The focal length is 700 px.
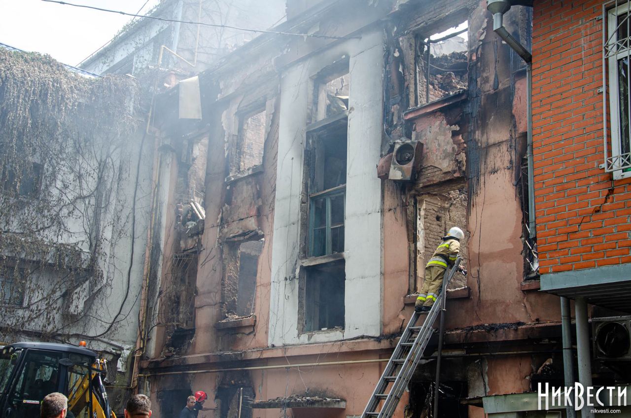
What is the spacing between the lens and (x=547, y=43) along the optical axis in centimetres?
820

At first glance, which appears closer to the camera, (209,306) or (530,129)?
(530,129)

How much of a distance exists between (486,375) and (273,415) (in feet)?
16.9

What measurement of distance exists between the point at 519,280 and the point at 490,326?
811 mm

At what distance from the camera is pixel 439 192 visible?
12391mm

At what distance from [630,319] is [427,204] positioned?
5630 mm

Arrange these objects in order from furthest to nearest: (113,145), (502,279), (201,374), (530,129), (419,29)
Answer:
(113,145) → (201,374) → (419,29) → (502,279) → (530,129)

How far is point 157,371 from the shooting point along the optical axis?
17516 mm

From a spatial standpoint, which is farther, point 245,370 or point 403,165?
point 245,370

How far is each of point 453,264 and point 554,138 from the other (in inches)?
137

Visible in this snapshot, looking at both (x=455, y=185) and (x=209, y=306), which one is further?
(x=209, y=306)

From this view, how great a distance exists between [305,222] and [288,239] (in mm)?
535

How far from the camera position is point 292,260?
1470 centimetres

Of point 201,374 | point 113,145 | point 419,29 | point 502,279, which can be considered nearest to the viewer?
point 502,279

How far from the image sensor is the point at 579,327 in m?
7.47

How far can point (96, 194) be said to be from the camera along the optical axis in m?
19.0

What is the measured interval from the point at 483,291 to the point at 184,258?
9.75 meters

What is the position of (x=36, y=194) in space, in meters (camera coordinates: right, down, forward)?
(-7.18, -0.36, 17.95)

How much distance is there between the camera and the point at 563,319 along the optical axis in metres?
7.82

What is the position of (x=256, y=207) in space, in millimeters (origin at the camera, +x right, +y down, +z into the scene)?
(-1370, -40, 16109)

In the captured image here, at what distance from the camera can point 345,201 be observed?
13992mm

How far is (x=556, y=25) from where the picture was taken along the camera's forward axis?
26.7ft

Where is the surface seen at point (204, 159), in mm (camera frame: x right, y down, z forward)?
(-3124, -1385, 19719)
